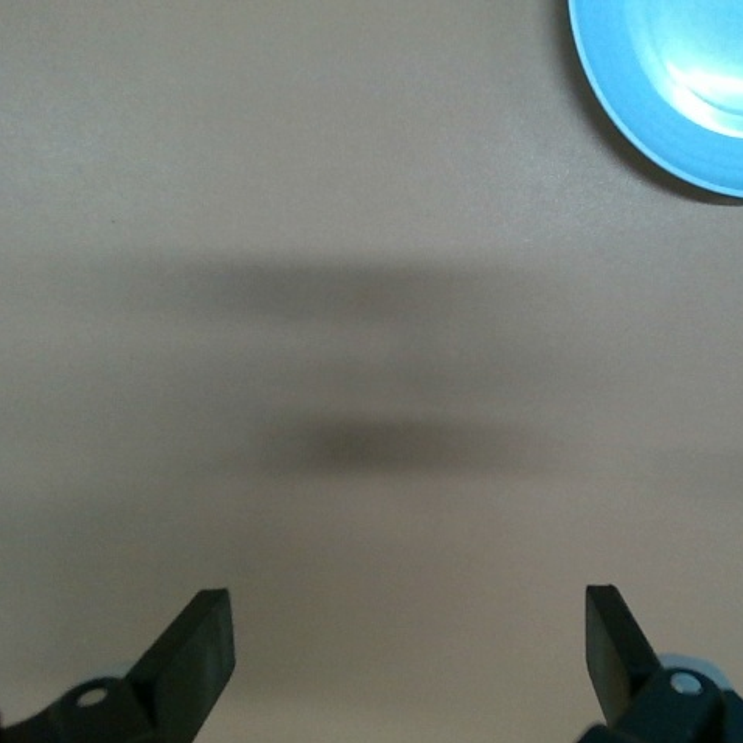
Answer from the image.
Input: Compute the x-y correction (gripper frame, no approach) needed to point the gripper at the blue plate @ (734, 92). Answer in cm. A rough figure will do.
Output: Right: 15 centimeters, up: 18 centimeters.
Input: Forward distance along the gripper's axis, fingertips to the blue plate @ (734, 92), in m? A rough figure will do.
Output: About 0.14 meters.
